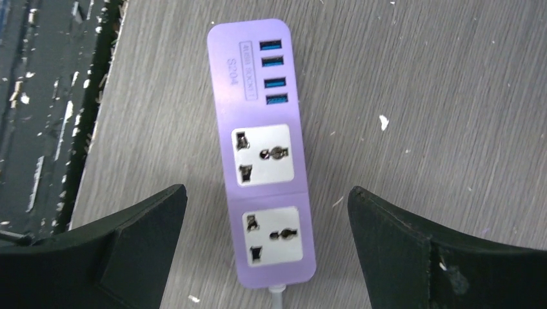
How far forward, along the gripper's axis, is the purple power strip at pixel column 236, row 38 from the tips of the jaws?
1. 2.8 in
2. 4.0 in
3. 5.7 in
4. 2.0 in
1. 2.8 in
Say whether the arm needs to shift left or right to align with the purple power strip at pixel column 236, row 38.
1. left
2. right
1. left
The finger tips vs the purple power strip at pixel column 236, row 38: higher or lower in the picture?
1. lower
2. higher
1. lower
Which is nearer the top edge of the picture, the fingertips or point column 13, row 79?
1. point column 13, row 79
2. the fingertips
1. point column 13, row 79
